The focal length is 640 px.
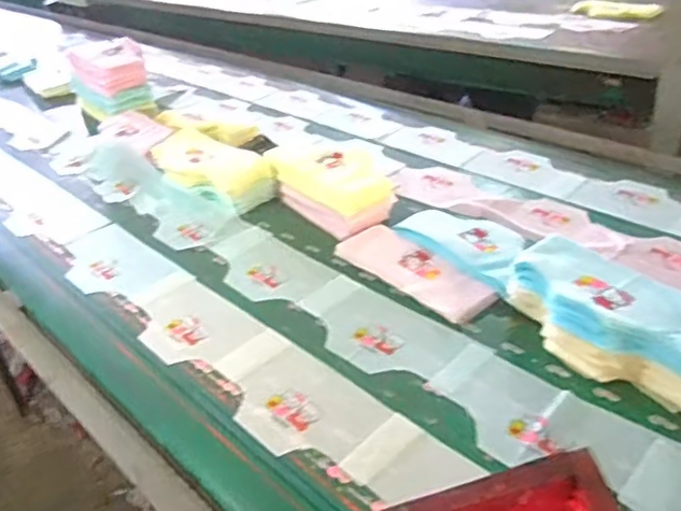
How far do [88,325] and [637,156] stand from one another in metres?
1.334

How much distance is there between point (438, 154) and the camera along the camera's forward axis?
1.701 metres

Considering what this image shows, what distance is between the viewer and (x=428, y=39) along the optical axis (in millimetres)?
2730

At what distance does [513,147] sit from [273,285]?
83.4cm

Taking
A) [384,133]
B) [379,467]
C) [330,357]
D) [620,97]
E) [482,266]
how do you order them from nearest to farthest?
[379,467]
[330,357]
[482,266]
[384,133]
[620,97]

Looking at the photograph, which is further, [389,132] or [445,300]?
[389,132]

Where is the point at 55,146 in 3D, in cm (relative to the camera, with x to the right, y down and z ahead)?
(-87.1, -33.2, 190.0)

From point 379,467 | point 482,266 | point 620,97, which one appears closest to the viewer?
point 379,467

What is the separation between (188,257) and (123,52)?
1.094 metres

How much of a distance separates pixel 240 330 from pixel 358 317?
0.683 feet

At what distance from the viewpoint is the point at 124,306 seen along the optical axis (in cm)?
120.7

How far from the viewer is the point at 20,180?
5.720ft

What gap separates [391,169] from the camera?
5.309 feet

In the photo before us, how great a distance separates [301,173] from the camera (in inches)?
57.57

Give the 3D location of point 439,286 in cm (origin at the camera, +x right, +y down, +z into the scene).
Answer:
(17.7, 5.5, 117.6)

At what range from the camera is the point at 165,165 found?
5.186ft

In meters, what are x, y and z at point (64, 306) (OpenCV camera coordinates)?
(-0.531, 0.096, 1.214)

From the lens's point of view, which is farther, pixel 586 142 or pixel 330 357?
pixel 586 142

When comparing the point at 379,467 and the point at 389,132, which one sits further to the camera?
the point at 389,132

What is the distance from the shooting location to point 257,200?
1484 millimetres

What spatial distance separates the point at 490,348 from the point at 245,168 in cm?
71.9

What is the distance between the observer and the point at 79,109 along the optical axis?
216.2 cm

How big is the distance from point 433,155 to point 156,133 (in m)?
0.760
